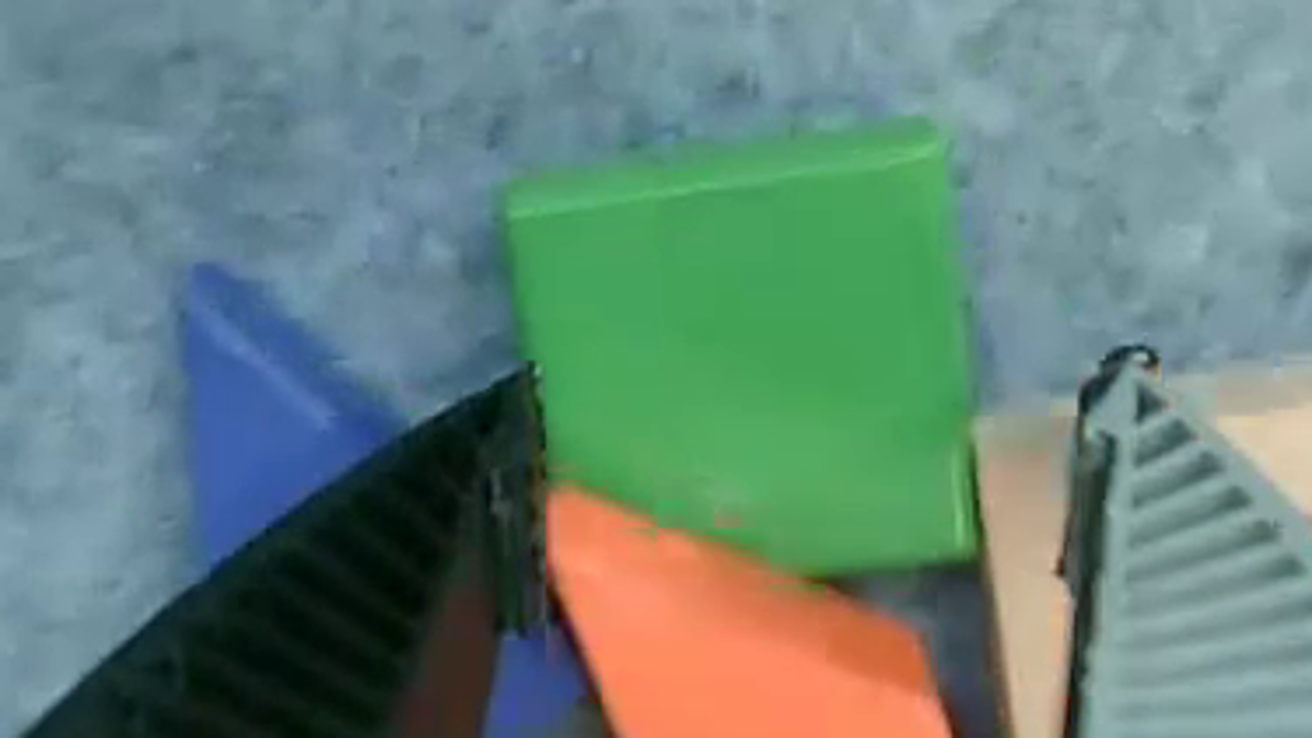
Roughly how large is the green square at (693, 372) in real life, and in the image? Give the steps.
Physical size ≈ 3.3 cm
Opposite edges: (542, 392), (968, 336)
Size in the image = √((968 − 542)² + (392 − 336)²) = 430 px
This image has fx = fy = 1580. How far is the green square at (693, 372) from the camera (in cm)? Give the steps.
Distance = focal length × physical size / size in the image = 1580 × 3.3 / 430 = 12.1 cm
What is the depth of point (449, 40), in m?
0.13
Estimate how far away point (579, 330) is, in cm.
12.2
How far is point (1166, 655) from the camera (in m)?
0.09
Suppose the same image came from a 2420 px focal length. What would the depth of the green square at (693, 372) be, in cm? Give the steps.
Distance = focal length × physical size / size in the image = 2420 × 3.3 / 430 = 18.6 cm
